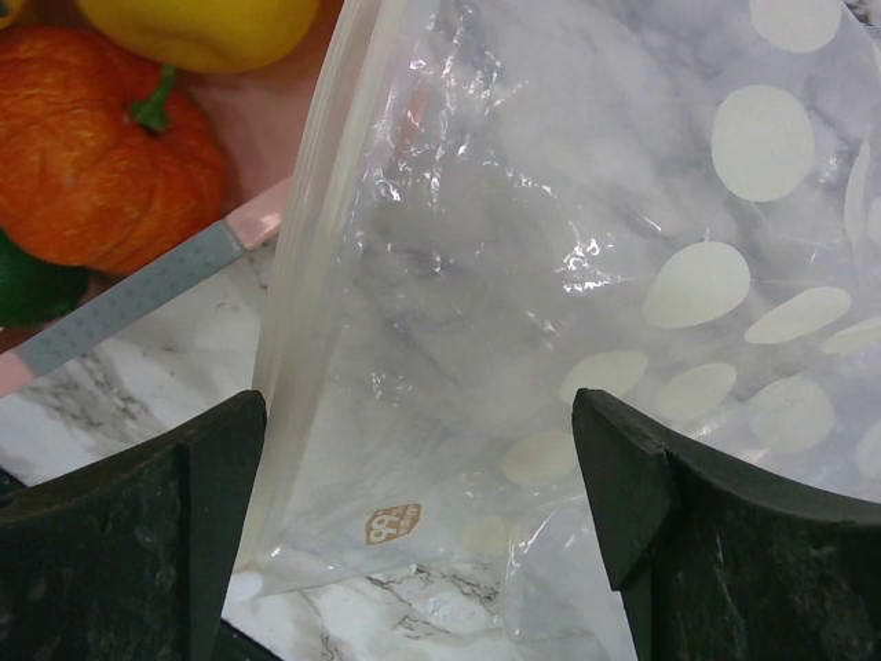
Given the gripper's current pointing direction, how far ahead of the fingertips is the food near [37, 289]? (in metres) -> That'd be 0.058 m.
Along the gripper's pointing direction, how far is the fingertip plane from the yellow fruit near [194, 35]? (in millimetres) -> I'd say 85 mm.
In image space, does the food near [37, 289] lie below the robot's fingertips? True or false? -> False.
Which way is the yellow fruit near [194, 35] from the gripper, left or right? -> The answer is left.
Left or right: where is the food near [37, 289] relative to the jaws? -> My answer: left.
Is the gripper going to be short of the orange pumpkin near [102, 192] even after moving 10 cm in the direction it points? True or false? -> False.
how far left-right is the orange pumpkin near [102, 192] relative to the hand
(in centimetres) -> About 9.2 cm left, I think.
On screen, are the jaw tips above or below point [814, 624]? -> The jaw tips appear above point [814, 624] in the frame.
